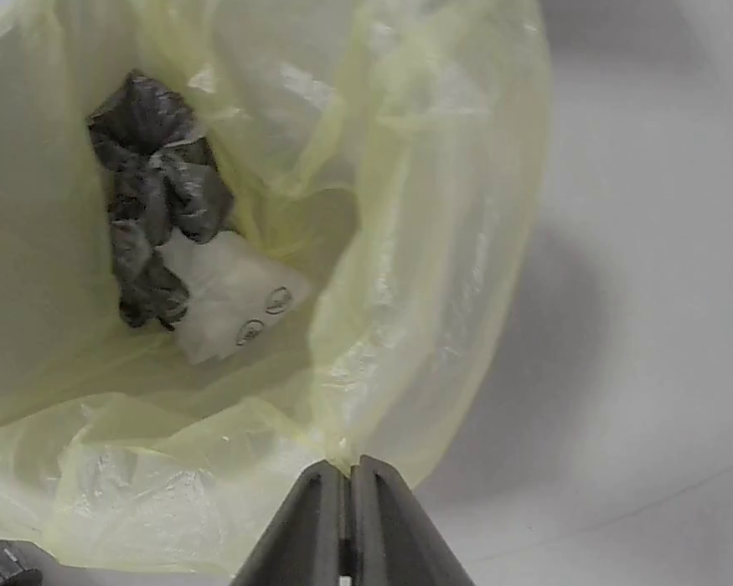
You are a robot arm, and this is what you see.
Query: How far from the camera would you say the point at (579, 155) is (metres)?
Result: 0.373 m
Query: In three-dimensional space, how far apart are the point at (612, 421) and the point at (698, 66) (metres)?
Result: 0.414 m
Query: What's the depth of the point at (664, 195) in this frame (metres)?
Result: 0.365 m
